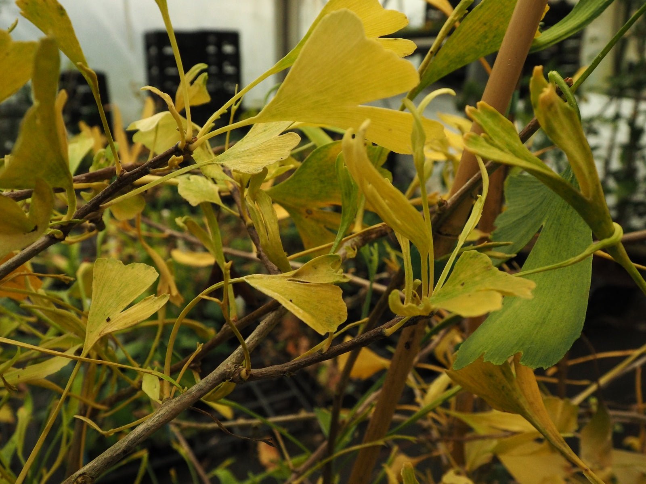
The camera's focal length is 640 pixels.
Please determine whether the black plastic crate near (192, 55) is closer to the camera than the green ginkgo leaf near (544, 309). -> nope
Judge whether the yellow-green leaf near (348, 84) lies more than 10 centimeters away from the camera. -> yep
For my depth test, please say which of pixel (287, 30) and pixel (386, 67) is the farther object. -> pixel (287, 30)
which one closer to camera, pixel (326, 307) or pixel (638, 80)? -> pixel (326, 307)
